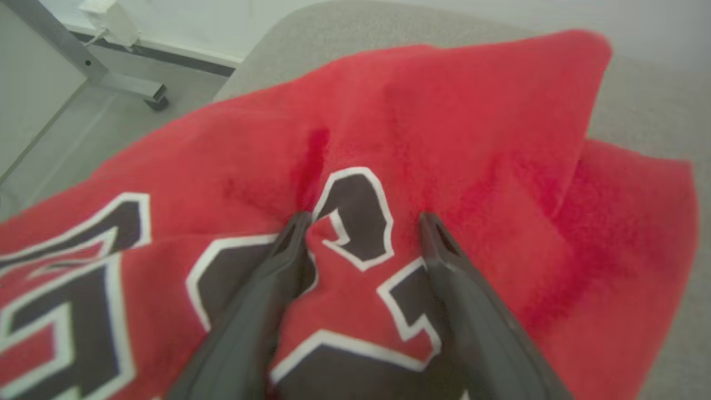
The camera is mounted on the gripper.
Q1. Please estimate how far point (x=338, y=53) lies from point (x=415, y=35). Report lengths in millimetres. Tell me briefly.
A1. approx 58 mm

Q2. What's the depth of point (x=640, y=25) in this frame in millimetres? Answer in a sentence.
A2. The depth is 289 mm.

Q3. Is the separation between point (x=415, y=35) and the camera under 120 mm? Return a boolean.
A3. false

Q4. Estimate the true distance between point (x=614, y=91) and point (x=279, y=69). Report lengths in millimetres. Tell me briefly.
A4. Looks like 217 mm.

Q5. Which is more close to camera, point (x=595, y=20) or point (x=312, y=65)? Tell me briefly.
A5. Point (x=312, y=65).

